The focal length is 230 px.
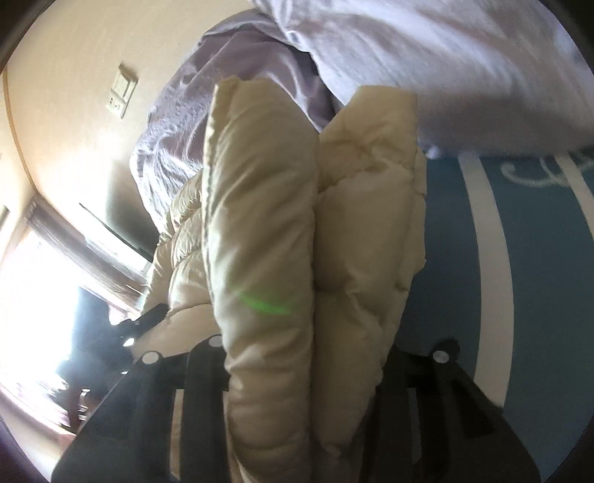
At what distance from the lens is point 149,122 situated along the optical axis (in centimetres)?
33.8

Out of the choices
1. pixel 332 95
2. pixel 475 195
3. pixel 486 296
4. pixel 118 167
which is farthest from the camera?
pixel 118 167

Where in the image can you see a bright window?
[37, 297]

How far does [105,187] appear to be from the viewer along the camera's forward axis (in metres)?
0.798

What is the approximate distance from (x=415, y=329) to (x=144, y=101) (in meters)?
0.709

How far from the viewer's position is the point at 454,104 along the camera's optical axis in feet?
0.462

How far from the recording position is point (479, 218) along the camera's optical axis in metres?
0.158

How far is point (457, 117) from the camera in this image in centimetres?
15.0

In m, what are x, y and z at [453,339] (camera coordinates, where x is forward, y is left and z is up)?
(0.124, -0.112, -0.069)

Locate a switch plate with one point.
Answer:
(121, 93)

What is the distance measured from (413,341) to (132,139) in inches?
32.53

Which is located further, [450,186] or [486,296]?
[450,186]

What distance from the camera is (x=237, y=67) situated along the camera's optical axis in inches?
9.79

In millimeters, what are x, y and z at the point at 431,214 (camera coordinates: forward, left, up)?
(198, -135, 29)

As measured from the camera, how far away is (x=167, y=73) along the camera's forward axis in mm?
343

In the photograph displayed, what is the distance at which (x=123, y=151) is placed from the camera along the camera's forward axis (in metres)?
0.590

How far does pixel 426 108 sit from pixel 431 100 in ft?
0.037

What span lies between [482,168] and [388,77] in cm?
13.9

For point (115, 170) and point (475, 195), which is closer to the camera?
point (475, 195)
